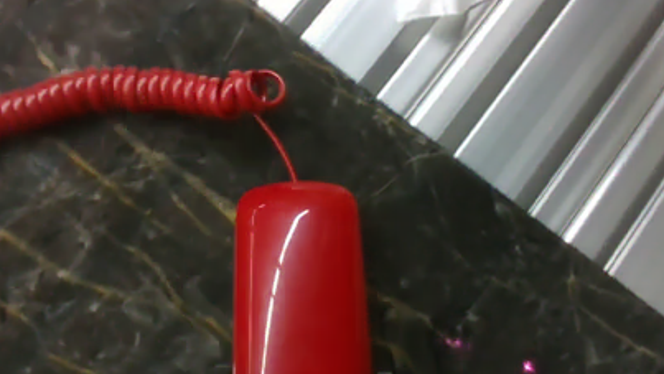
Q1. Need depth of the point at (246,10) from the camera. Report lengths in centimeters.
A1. 29.7 centimeters

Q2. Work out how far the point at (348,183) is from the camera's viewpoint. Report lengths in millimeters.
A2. 294 millimeters

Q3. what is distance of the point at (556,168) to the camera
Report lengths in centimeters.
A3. 31.0 centimeters

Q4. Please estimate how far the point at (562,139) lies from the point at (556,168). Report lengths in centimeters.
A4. 1.3 centimeters

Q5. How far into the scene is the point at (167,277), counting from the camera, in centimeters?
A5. 27.8 centimeters

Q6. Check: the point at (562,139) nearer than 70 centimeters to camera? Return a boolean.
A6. true

